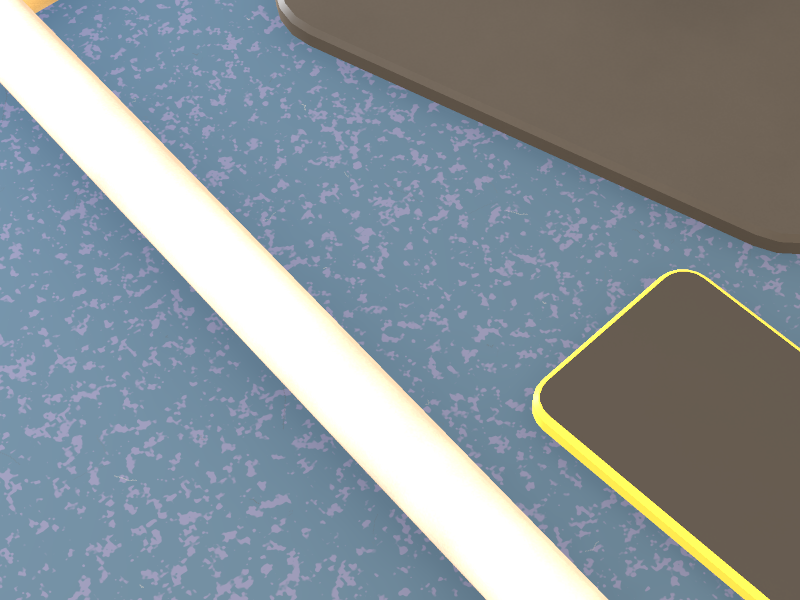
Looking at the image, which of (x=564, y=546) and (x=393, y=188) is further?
(x=393, y=188)

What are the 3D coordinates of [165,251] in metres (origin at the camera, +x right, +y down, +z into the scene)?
(-0.074, -0.015, 0.634)

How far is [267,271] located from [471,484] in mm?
97

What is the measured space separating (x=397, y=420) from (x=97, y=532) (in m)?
0.095

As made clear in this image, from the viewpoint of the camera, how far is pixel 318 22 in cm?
69.4

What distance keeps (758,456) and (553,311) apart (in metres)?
0.082

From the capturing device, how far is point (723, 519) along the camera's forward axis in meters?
0.587

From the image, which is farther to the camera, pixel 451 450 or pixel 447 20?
pixel 447 20

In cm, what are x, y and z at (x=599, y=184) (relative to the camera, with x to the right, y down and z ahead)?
(6.6, -3.8, 66.7)

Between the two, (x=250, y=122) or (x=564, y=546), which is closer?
(x=564, y=546)

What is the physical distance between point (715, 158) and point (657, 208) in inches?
0.99

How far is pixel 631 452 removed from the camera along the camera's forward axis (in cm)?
60.0

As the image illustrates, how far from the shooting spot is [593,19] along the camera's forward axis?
0.695 meters

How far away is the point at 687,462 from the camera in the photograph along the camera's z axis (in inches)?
23.55

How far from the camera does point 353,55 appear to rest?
2.262 feet

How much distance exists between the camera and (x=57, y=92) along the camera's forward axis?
658 mm

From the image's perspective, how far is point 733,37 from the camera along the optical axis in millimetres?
690

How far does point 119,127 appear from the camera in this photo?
64.9 cm

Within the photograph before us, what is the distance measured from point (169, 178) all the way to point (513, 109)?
119 mm

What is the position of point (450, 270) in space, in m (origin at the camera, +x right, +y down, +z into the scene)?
(0.016, -0.009, 0.648)

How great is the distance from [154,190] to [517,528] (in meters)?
0.163
